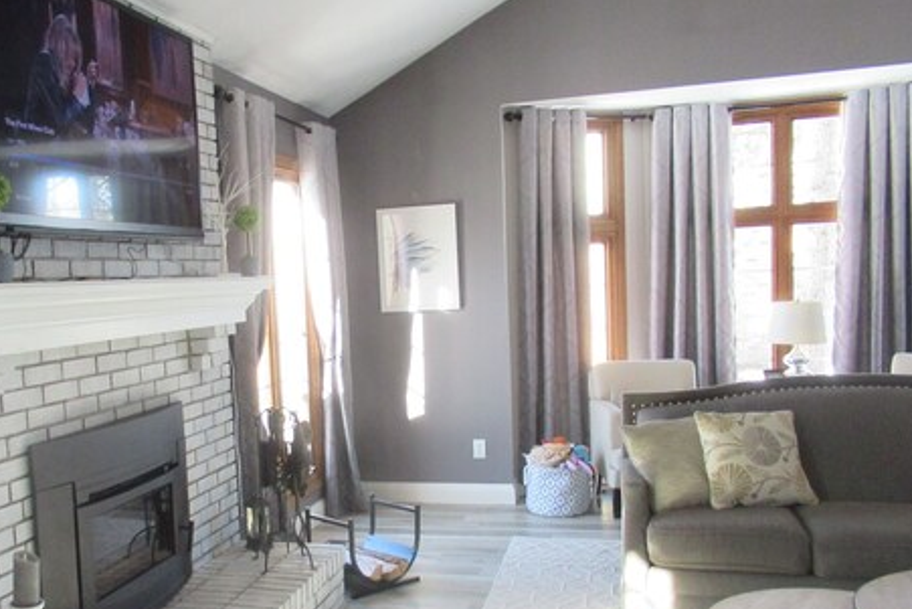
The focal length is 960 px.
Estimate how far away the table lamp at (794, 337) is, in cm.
501.2
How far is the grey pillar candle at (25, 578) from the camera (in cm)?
238.7
